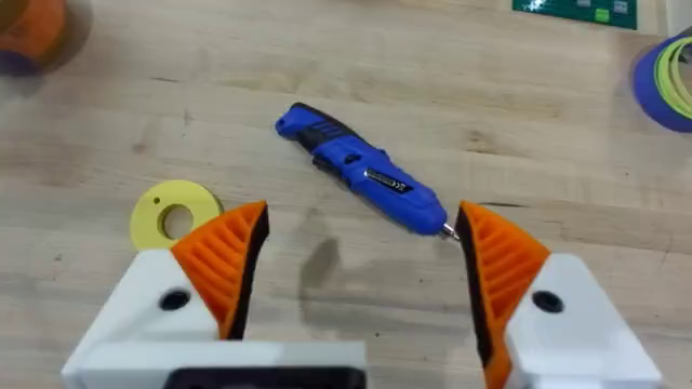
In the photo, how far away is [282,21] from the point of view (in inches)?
18.95

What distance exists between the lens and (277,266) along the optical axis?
1.372 ft

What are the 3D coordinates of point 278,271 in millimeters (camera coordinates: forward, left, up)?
(417, 76, -88)

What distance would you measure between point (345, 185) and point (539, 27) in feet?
1.059

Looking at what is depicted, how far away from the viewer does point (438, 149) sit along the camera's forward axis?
458 mm

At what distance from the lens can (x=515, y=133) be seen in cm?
46.8

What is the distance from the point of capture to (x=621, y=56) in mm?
499

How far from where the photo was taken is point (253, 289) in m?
0.412

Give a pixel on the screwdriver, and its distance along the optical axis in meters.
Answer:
(362, 171), 0.405 meters

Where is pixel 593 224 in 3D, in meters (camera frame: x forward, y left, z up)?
(0.450, -0.276, -0.041)

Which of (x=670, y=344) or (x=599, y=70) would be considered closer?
(x=670, y=344)

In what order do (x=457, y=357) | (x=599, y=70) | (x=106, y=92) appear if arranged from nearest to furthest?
1. (x=457, y=357)
2. (x=106, y=92)
3. (x=599, y=70)

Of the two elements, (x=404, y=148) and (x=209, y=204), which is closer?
(x=209, y=204)

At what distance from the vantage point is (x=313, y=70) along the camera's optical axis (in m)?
0.470

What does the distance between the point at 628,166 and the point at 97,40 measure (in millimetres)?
643

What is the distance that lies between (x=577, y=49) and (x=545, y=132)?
0.125 metres

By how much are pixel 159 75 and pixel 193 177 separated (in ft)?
0.430

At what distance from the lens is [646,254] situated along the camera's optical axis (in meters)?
0.445
